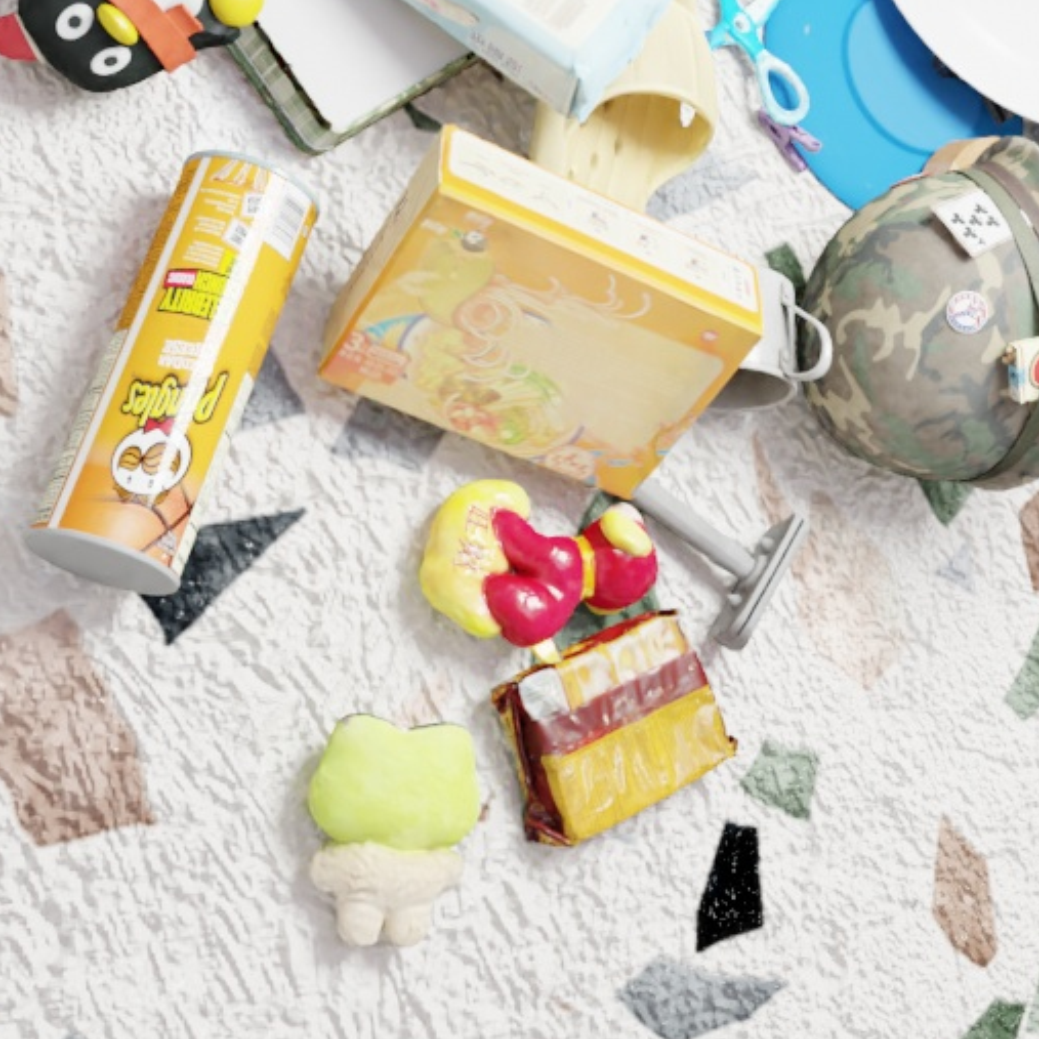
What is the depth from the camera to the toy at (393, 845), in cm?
95.9
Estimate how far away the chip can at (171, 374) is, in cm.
94.6
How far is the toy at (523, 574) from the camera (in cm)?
103.5
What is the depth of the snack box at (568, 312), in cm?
102.5
